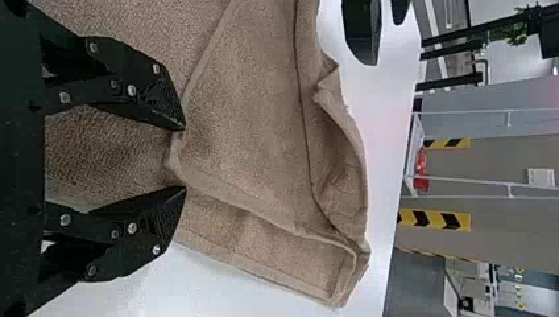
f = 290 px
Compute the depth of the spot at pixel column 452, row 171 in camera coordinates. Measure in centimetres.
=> Roughly 209.1 centimetres.
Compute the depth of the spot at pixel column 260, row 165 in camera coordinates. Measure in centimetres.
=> Roughly 27.9 centimetres.
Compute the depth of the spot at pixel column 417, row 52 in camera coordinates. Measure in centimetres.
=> Roughly 76.7 centimetres.
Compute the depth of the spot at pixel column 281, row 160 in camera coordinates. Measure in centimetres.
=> Roughly 30.2 centimetres.
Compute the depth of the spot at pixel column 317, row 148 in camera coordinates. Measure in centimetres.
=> Roughly 33.0 centimetres.
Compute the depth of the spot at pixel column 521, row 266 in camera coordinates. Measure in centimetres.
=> Roughly 212.8 centimetres.
